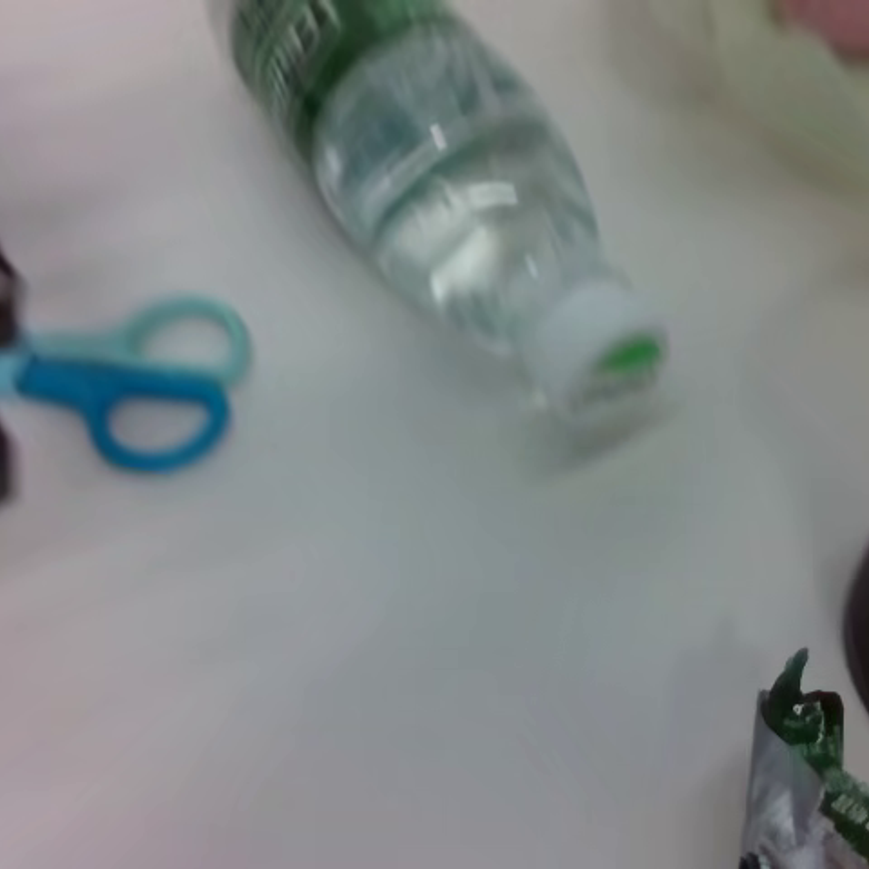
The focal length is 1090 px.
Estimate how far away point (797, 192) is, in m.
0.331
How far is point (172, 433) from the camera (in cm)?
28.2
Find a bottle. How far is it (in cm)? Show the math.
Position in the image: (448, 172)
Endpoints: (361, 245), (548, 120)
Size in pixels = √((548 − 361)² + (245 − 120)²) = 225 px
Physical size ≈ 5.6 cm
Distance from the camera = focal length × physical size ÷ size in pixels = 1090 × 5.6 ÷ 225 = 27.1 cm
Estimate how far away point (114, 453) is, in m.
0.278
